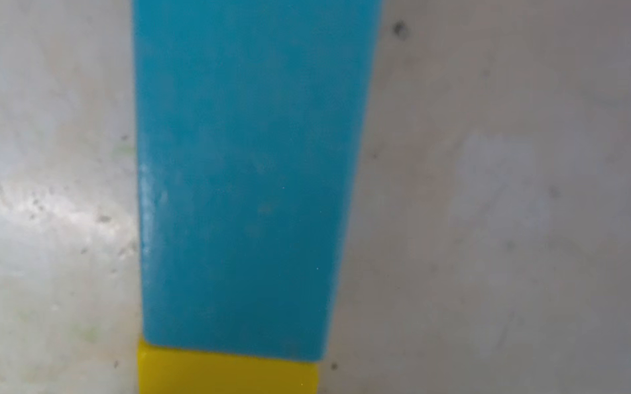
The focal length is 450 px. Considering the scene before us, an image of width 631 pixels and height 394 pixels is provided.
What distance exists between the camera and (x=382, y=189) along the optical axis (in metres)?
0.074

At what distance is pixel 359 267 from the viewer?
8.0 centimetres

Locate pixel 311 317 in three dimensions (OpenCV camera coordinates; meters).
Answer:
(-0.001, 0.018, 0.073)

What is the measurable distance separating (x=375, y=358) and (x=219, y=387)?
0.029m

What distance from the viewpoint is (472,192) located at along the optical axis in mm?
76

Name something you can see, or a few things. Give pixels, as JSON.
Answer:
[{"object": "blue bar", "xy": [254, 61]}]

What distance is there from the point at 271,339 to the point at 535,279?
45 millimetres

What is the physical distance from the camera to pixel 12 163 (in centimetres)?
6.7

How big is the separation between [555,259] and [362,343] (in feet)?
0.112

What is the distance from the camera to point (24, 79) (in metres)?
0.062

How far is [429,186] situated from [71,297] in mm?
66

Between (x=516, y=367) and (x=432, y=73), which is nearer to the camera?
(x=432, y=73)

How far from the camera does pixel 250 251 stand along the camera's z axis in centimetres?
6.8

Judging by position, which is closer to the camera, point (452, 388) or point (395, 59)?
point (395, 59)

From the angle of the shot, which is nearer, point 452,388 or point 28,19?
point 28,19

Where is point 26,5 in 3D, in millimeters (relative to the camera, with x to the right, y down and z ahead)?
(-43, -26, 58)

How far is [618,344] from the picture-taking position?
0.295ft

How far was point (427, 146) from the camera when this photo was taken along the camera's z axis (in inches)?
2.84
